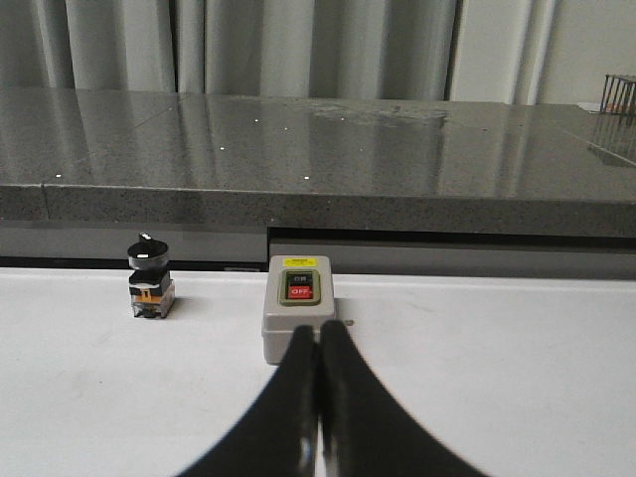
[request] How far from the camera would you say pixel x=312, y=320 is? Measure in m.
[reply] 0.382 metres or so.
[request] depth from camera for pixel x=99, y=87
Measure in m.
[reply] I'd say 1.090 metres.
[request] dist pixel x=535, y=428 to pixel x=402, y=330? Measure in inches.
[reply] 5.3 inches
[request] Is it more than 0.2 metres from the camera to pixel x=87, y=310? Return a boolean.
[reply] True
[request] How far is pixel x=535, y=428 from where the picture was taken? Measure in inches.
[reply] 13.6 inches or so.
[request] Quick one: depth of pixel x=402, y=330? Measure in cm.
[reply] Close to 45.0 centimetres.
